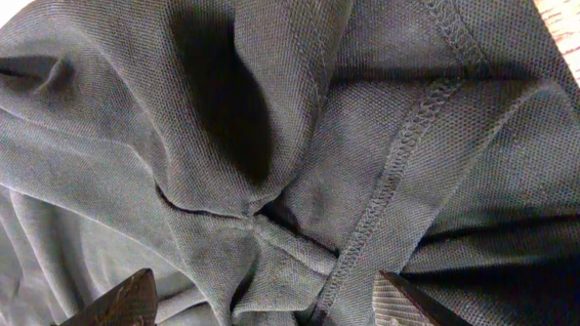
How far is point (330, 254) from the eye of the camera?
129 mm

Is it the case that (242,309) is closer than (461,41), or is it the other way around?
(461,41)

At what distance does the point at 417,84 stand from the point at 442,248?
5.6 centimetres

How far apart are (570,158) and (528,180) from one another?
11mm

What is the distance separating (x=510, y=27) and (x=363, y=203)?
0.065m

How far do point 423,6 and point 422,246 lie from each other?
77 mm

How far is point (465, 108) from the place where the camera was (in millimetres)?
88

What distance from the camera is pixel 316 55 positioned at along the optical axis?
91mm

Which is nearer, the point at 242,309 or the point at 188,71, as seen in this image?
the point at 188,71

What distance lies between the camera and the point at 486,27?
0.090m

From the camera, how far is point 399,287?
82 mm

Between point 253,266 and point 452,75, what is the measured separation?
102mm

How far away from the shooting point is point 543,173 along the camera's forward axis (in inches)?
3.86

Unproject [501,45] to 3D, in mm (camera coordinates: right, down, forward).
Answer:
(56, -31, 91)

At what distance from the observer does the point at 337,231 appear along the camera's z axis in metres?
0.126

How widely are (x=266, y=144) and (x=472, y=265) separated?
78 millimetres

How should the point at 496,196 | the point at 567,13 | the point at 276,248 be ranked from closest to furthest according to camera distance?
the point at 567,13 < the point at 496,196 < the point at 276,248

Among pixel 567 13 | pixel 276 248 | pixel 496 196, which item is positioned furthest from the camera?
pixel 276 248

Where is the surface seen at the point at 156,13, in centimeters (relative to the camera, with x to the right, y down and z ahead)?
(-3.9, -4.3, 9.4)

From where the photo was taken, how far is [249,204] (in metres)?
0.118

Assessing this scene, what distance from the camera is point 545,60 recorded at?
0.294 ft

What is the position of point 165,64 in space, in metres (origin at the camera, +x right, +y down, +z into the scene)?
(-0.037, -0.030, 0.098)

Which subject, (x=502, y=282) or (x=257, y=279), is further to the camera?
(x=257, y=279)
